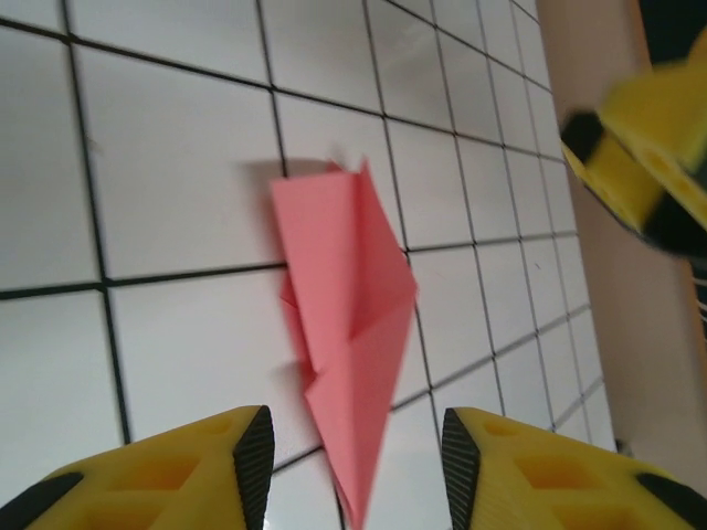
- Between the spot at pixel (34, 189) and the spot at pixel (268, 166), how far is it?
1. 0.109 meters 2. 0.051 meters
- 1. 0.109 meters
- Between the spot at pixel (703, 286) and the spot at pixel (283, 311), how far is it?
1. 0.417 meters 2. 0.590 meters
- 2. 0.590 meters
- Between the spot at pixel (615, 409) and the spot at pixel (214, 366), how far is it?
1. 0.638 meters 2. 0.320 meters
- 1. 0.638 meters
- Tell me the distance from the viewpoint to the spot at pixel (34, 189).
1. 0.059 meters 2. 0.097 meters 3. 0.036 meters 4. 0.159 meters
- 4. 0.159 meters
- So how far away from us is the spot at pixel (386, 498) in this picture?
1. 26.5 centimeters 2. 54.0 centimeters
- 1. 26.5 centimeters
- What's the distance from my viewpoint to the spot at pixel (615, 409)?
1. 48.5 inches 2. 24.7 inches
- 2. 24.7 inches
